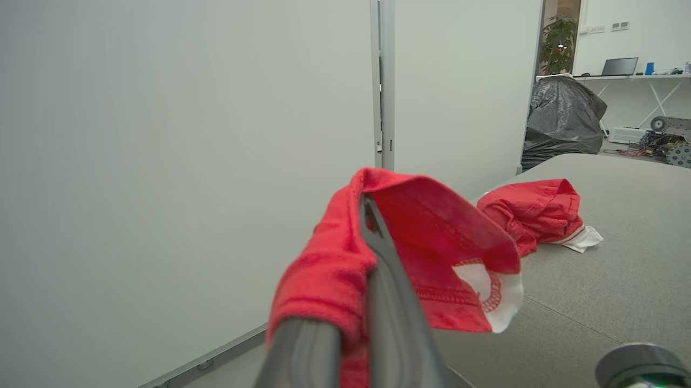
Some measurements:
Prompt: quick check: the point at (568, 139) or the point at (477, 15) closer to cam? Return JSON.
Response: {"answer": "point at (477, 15)"}

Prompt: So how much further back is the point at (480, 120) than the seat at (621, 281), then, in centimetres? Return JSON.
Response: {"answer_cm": 71.3}

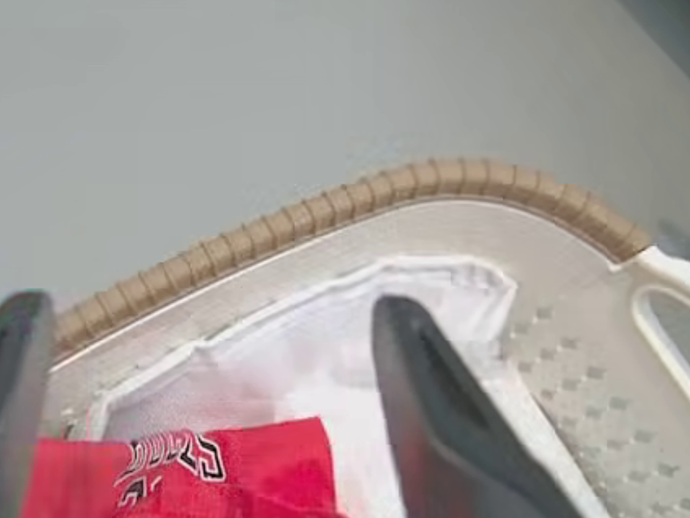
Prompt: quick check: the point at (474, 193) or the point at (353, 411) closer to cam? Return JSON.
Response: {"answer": "point at (474, 193)"}

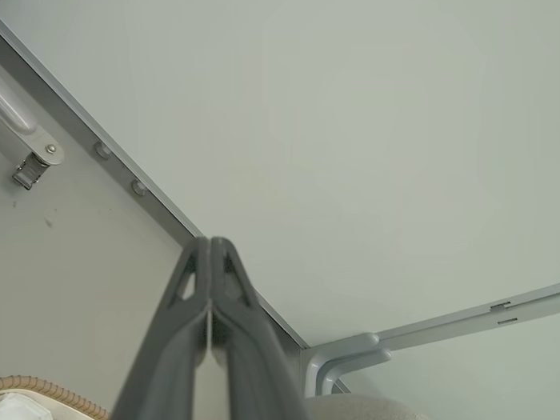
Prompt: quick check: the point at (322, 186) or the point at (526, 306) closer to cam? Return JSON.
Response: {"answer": "point at (322, 186)"}

